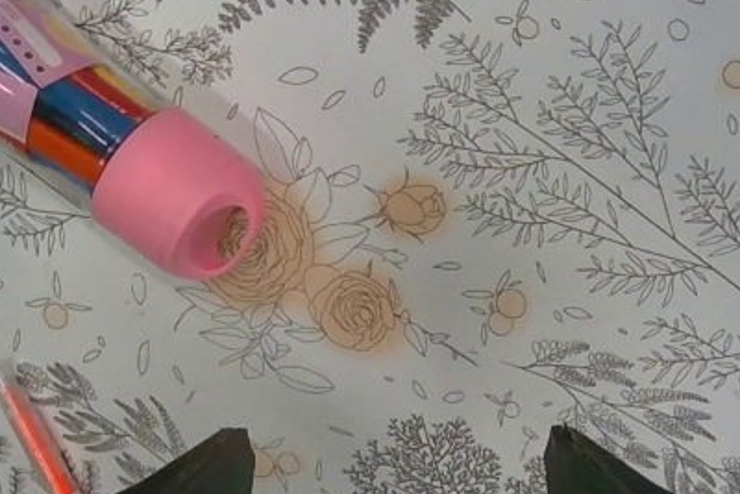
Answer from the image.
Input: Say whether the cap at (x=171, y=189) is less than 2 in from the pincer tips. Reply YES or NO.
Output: NO.
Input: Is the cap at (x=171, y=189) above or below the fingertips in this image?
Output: The cap at (x=171, y=189) appears above the fingertips in the image.
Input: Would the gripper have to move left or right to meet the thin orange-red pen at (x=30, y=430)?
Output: I'd say left.
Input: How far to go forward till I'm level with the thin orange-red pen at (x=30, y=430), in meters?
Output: 0.06 m or so.
